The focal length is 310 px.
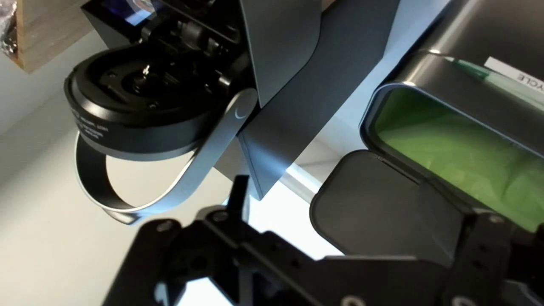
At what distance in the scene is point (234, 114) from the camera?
0.251 m

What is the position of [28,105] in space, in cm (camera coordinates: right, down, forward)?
(-71.5, -14.3, 91.0)

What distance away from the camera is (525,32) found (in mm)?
264

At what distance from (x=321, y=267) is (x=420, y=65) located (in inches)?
9.00

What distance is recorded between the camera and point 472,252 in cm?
9.0

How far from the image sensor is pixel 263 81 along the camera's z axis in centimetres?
26.2

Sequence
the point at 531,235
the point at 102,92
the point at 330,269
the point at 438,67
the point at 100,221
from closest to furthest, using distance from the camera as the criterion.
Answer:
the point at 330,269 < the point at 531,235 < the point at 102,92 < the point at 438,67 < the point at 100,221

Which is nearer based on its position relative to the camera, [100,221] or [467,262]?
[467,262]

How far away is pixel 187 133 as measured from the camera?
0.228m

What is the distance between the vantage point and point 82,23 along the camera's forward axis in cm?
42.2

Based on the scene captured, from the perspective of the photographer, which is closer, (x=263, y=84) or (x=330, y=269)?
(x=330, y=269)

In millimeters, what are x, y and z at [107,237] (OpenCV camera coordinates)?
(-448, 223, 838)

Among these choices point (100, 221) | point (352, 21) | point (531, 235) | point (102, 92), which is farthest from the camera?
point (100, 221)

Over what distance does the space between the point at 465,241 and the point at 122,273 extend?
0.331ft

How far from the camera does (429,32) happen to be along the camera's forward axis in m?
0.284

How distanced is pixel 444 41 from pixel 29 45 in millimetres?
440

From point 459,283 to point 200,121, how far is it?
0.192 meters

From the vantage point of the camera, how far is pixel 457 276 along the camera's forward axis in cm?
7.8

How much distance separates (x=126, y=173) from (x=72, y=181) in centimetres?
14.1

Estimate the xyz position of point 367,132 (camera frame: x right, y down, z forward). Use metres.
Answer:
(0.099, -0.023, 0.330)

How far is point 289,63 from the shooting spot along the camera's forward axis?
0.928 ft

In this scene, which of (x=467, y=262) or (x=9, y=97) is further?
(x=9, y=97)
